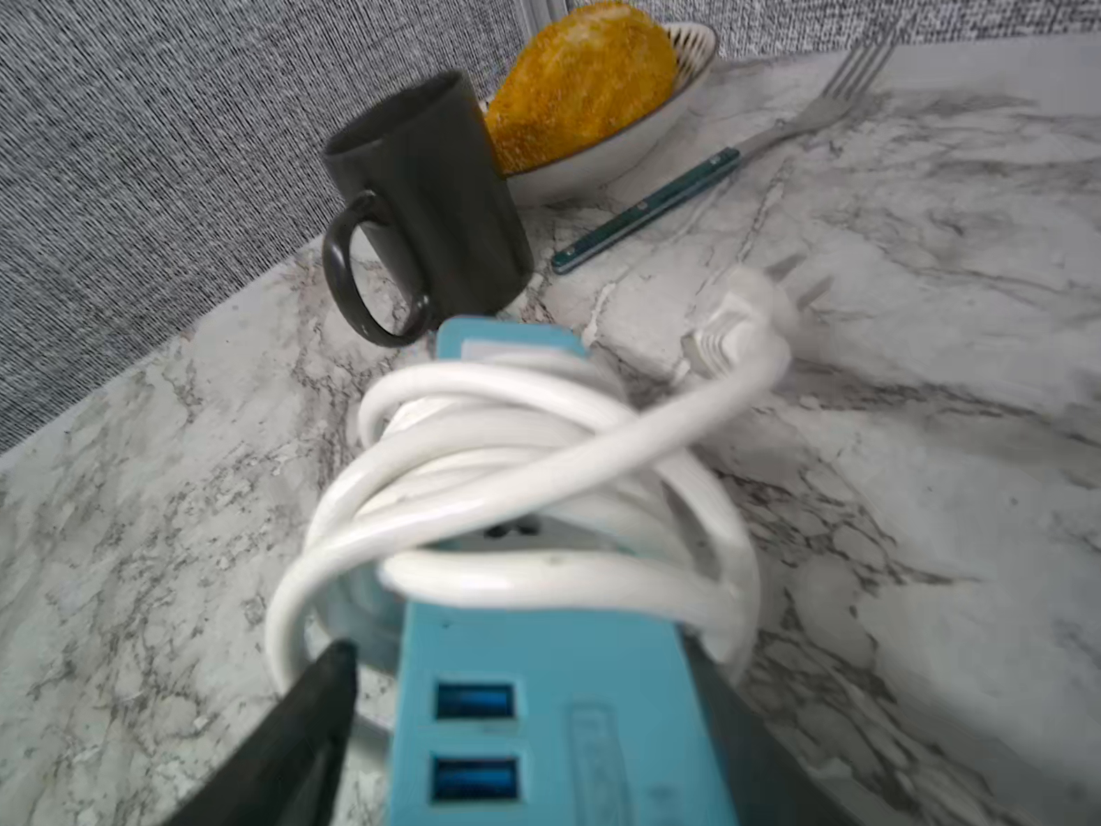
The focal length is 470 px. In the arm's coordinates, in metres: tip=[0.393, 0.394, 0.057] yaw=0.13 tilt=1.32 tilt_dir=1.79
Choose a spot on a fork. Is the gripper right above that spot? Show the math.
Fork: at (870, 56)
Spot straight below the gripper: (593, 745)
Gap right in the image ≈ 0.235 m
Gap up in the image ≈ 0.336 m
Image right, in the arm's axes = (cos(yaw), sin(yaw)) = (cos(0.13), sin(0.13)) = (0.992, 0.130)
Image up, in the arm's axes = (-sin(yaw), cos(yaw)) = (-0.130, 0.992)
Move = gap right * image right + gap up * image up = 0.235 * (0.992, 0.130) + 0.336 * (-0.130, 0.992) = (0.189, 0.364) m
Target = tip + move = (0.393, 0.394) + (0.189, 0.364) = (0.582, 0.758) m
Length of the move = sqrt(0.189^2 + 0.364^2) = 0.410 m
Lined up (within 0.02 m)? 0.410 >= 0.02, so no
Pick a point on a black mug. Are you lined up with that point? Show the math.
Black mug: at (409, 161)
Spot straight below the gripper: (593, 745)
Gap right in the image ≈ -0.036 m
Gap up in the image ≈ 0.192 m
Image right, in the arm's axes = (cos(yaw), sin(yaw)) = (cos(0.13), sin(0.13)) = (0.992, 0.130)
Image up, in the arm's axes = (-sin(yaw), cos(yaw)) = (-0.130, 0.992)
Move = gap right * image right + gap up * image up = -0.036 * (0.992, 0.130) + 0.192 * (-0.130, 0.992) = (-0.061, 0.186) m
Target = tip + move = (0.393, 0.394) + (-0.061, 0.186) = (0.332, 0.580) m
Length of the move = sqrt((-0.061)^2 + 0.186^2) = 0.196 m
Lined up (within 0.02 m)? 0.196 >= 0.02, so no
